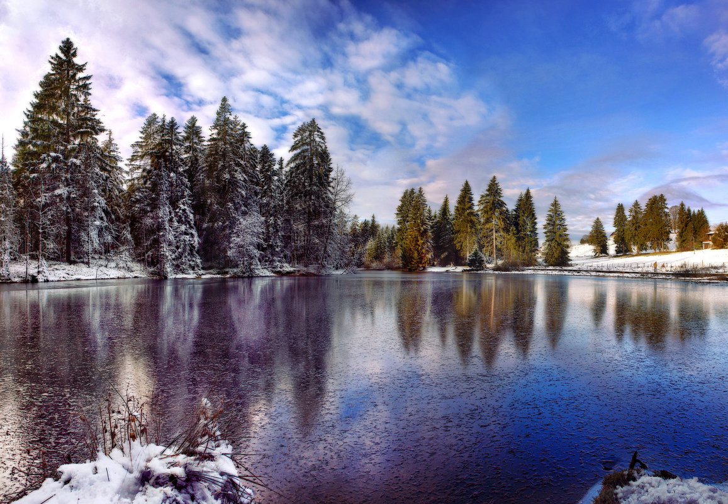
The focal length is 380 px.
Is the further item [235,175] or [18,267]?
[235,175]

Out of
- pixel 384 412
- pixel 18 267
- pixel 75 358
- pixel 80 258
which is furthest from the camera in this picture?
pixel 80 258

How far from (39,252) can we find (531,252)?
6800 centimetres

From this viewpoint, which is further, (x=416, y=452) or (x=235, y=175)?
(x=235, y=175)

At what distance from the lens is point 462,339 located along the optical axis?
28.7ft

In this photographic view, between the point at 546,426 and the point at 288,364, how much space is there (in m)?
4.22

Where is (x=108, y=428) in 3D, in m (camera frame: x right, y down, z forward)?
(-2.90, 2.00, 4.27)

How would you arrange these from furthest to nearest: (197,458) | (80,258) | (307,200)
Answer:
1. (307,200)
2. (80,258)
3. (197,458)

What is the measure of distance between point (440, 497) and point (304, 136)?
45.1 metres

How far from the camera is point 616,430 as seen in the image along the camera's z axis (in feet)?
13.8

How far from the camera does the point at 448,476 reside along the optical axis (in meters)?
3.29

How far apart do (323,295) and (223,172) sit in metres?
25.9

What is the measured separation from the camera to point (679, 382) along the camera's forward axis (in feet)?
19.0

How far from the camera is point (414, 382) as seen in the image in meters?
5.76

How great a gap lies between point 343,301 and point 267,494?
13.7 metres

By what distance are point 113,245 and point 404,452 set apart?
147 ft

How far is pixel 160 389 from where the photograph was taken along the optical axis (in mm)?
5406

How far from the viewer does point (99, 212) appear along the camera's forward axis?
33719 mm

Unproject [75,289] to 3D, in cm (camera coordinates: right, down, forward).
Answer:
(-1645, 215, 2144)

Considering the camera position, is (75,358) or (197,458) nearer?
(197,458)

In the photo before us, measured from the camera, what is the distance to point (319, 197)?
44031 mm

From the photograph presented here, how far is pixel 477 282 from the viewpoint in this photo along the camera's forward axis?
30.6 metres

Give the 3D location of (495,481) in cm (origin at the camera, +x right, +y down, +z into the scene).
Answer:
(113, 197, 323)
